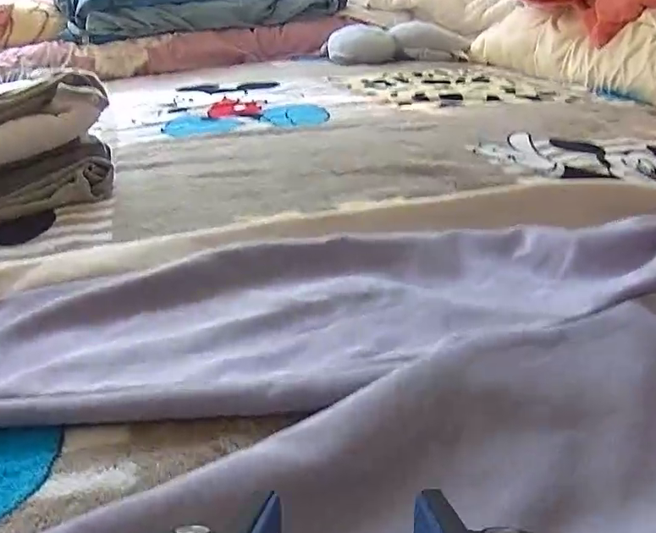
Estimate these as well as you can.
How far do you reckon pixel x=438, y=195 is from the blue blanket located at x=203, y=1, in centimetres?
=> 95.1 centimetres.
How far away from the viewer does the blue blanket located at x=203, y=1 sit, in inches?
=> 46.8 inches.
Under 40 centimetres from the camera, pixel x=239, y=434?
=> Yes.
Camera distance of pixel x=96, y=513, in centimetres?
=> 15.9 centimetres.
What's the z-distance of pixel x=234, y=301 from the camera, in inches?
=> 11.8 inches.
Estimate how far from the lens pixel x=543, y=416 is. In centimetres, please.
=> 20.8 centimetres.
